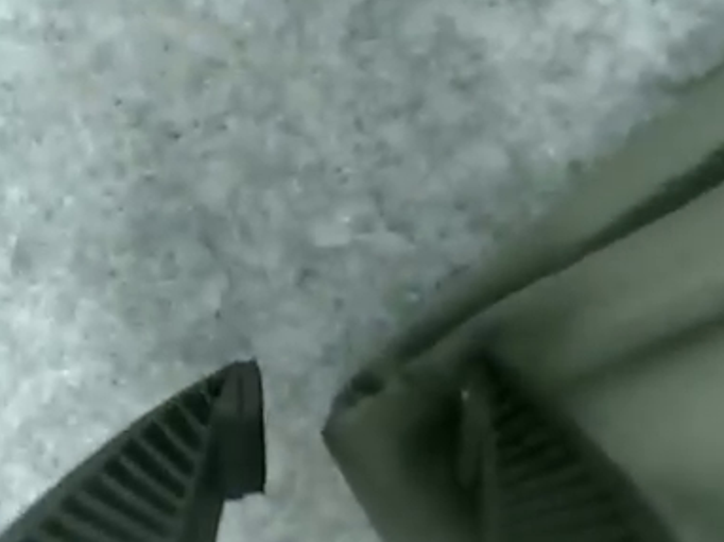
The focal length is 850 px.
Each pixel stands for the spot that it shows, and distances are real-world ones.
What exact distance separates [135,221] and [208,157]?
0.01 m

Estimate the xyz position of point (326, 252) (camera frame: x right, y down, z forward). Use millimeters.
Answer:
(-5, -3, 126)

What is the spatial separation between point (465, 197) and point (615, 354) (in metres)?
0.03

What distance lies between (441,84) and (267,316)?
0.04 m

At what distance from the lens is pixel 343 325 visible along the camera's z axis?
0.418 feet

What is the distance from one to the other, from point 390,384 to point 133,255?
1.69 inches

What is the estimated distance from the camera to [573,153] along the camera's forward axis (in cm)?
12.3

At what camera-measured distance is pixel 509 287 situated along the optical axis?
121 mm

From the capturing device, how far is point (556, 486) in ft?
0.33

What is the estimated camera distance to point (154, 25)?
0.12m

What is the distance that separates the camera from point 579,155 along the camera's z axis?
12.3 cm

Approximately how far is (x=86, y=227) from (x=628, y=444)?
0.08 m

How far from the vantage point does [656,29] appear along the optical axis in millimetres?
121

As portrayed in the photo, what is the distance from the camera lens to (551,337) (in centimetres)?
12.1

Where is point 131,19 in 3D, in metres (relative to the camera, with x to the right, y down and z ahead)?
(-0.033, -0.036, 0.122)

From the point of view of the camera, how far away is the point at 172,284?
0.417 ft

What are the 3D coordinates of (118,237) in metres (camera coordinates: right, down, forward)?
(-0.037, -0.005, 0.126)
